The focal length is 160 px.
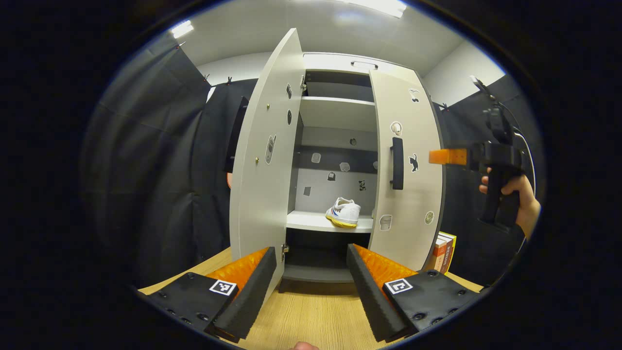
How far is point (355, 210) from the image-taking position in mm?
386

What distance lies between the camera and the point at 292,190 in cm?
59.3

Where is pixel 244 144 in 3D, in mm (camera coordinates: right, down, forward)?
(-76, -44, 164)

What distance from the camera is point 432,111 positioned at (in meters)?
0.382

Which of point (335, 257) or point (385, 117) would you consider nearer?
point (385, 117)

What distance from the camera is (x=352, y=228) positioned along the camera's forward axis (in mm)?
393

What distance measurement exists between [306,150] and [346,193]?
0.912ft

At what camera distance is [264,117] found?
0.653ft

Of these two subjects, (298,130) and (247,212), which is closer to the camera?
(247,212)

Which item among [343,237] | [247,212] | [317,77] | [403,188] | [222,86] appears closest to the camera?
[247,212]

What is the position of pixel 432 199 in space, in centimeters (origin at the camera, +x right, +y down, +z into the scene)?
(37.0, 7.2, 35.9)

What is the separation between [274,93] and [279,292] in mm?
696

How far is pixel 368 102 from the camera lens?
45.8 cm

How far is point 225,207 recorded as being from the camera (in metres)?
0.959

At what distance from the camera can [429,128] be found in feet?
1.251

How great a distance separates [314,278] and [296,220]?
0.241 m

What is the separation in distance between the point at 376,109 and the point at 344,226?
0.401 m

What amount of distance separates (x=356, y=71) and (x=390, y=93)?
17.3 centimetres

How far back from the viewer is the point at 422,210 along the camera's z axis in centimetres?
36.2

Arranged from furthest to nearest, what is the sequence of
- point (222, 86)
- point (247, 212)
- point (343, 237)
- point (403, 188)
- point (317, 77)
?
point (222, 86) → point (343, 237) → point (317, 77) → point (403, 188) → point (247, 212)

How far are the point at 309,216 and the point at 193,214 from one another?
805 millimetres

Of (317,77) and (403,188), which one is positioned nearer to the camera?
(403,188)

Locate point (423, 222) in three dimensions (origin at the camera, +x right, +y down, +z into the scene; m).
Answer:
(0.341, 0.153, 0.359)
